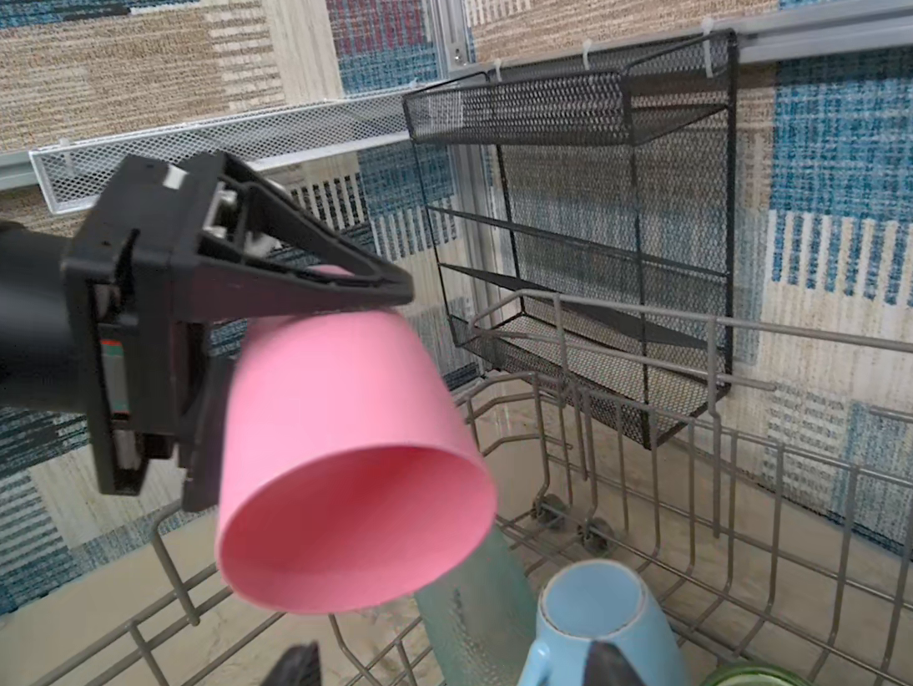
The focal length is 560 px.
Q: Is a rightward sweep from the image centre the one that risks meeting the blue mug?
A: yes
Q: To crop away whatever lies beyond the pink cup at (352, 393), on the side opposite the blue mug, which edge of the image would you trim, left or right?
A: left
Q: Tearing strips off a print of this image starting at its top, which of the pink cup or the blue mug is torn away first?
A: the pink cup
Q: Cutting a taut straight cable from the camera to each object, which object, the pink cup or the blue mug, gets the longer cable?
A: the blue mug
